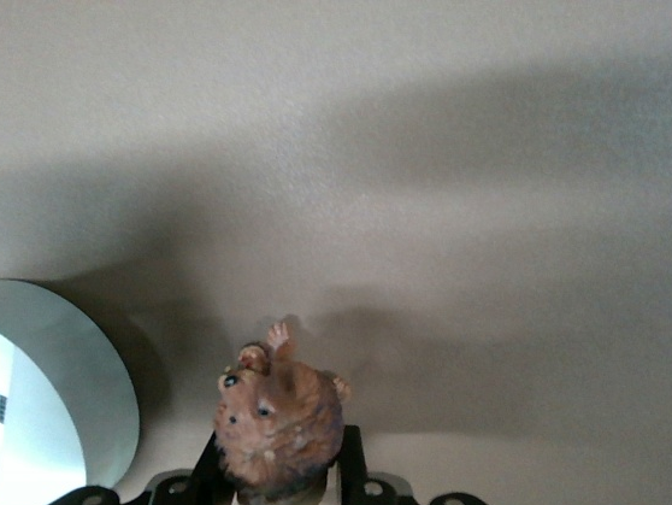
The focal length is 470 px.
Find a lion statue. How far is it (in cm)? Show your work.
Position in the image: (278, 436)
Edges: (216, 442), (334, 458)
Span in the image = sqrt((334 - 216)^2 + (458 - 442)^2) = 119 px
Real span ≈ 3.2 cm
Depth = focal length * real span / span in the image = 470 * 3.2 / 119 = 12.6 cm
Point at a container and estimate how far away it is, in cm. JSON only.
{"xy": [34, 398], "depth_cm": 17.5}
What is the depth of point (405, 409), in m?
0.179
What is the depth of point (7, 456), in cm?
18.8
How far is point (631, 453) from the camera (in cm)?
16.4
